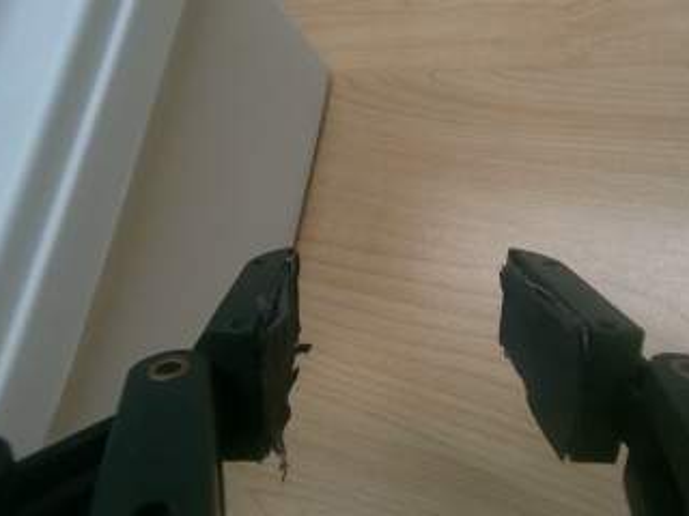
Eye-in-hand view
**What's the camera depth reading for the point at x=304, y=237? Use millimeters. Roughly is fine.**
263

**What's the depth to the point at x=418, y=495? Use millimeters. Roughly is fine.**
199

**Along the viewing direction, how far away is the point at x=117, y=33? Use millimeters. Roughly is fine.**
151

**Looking at this photo, what's the depth of the point at x=382, y=420? Use millimeters. Roughly is fine.**
215

**Could you work out the distance between the point at x=117, y=33 and the point at x=369, y=413? Use millimeters. Roughly is fine.**
181

